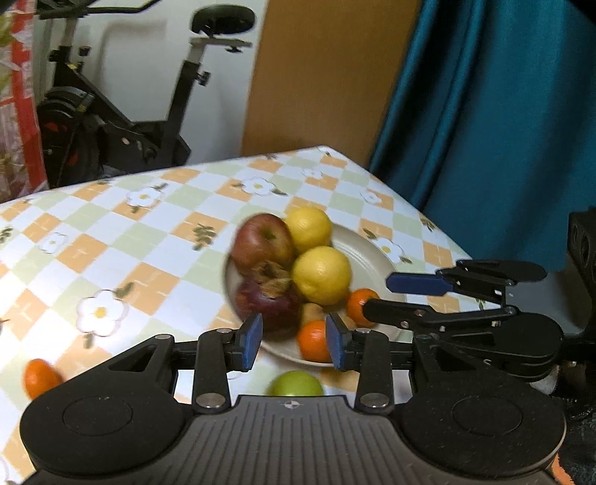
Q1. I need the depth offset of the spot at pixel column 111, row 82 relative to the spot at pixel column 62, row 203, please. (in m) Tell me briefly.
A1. 0.595 m behind.

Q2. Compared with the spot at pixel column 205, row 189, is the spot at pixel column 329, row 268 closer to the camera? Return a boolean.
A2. True

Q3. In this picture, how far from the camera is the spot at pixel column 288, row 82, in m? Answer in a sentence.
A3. It's roughly 0.528 m from the lens.

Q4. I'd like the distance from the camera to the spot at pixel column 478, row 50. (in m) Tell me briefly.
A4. About 0.345 m from the camera.

